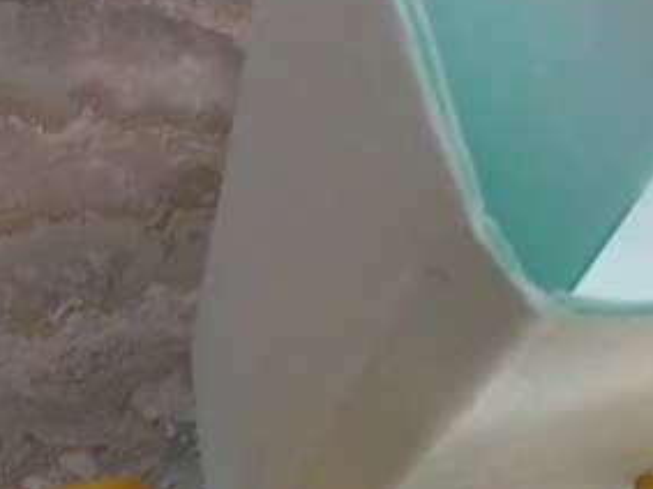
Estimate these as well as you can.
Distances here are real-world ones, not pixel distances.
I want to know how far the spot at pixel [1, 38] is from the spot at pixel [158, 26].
Around 1.0 in.
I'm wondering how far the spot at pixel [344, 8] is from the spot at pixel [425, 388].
Roughly 1.1 in in a straight line.
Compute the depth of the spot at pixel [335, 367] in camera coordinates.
Looks like 3.1 in.
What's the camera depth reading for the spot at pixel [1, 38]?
Maybe 5.5 in.
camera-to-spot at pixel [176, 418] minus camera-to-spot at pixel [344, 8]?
The spot at pixel [176, 418] is 2.9 in farther back.
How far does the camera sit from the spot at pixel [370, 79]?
Looks like 2.6 in.
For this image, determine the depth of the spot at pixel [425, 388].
Close to 2.6 in.
